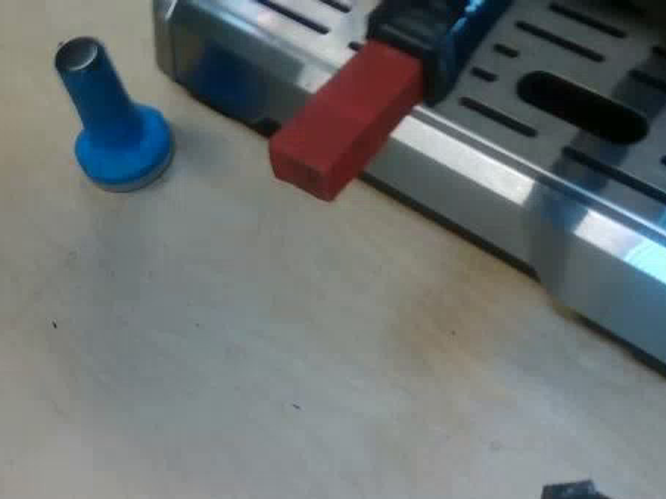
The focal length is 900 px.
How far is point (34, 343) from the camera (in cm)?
43.7
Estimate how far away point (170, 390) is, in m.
0.410
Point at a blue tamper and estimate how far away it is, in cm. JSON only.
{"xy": [124, 140], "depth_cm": 45.4}
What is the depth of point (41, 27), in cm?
54.0
